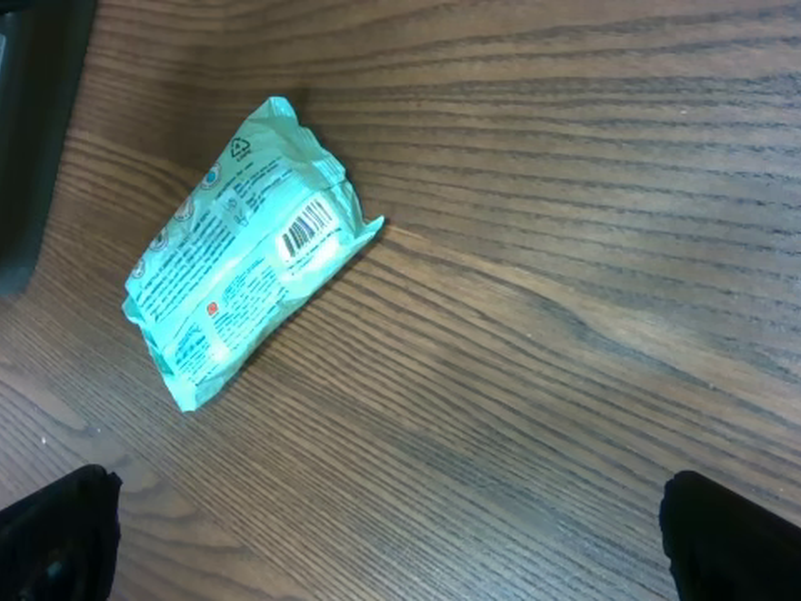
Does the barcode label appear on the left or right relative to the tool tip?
left
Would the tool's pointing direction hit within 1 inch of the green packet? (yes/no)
no
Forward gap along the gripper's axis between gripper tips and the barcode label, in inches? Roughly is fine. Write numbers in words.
five inches
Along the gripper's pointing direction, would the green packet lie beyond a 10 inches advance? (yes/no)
no
